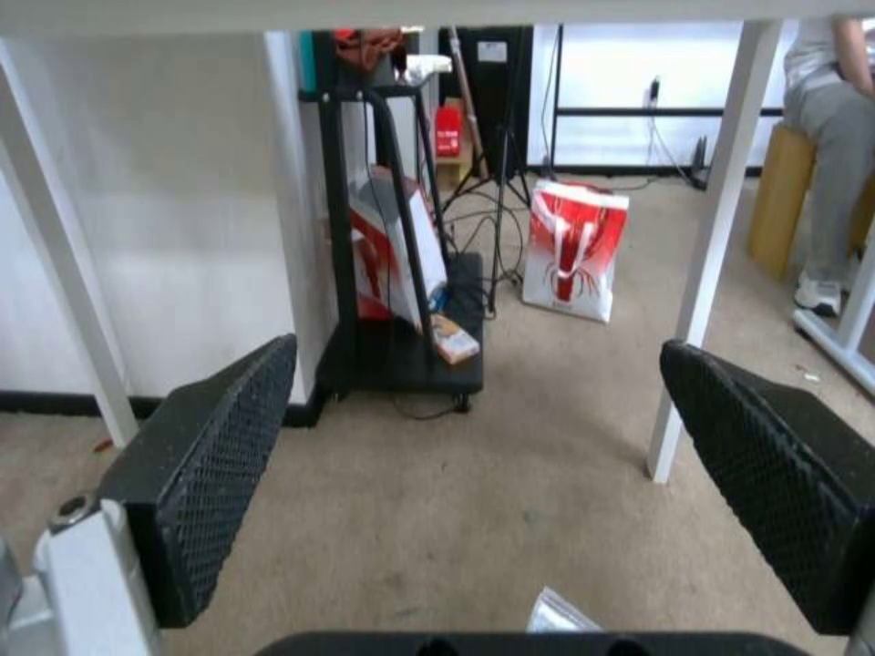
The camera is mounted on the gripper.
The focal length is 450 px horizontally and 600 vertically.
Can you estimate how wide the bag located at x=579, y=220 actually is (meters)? 0.27 m or so.
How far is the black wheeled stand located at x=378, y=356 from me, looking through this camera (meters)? I'd say 1.18 m.
